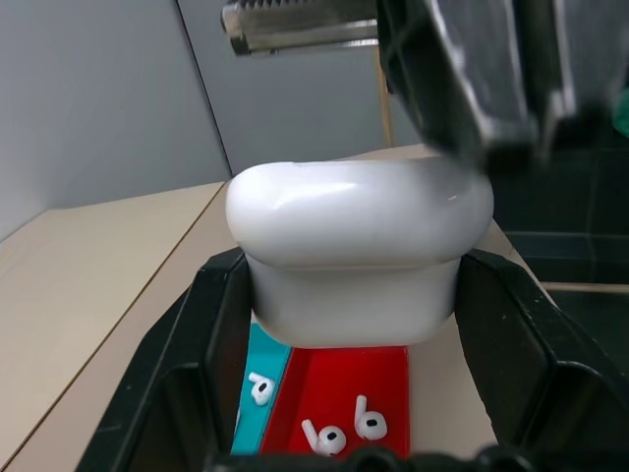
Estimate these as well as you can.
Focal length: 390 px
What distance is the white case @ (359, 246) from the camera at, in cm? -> Around 7.1 cm.
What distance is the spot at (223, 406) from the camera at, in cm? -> Around 6.6 cm.
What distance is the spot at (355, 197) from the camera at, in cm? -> Around 6.9 cm.
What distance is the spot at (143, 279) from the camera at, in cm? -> Around 44.7 cm.
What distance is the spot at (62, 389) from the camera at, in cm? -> Around 31.1 cm.
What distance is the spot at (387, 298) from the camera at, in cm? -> Around 8.8 cm.
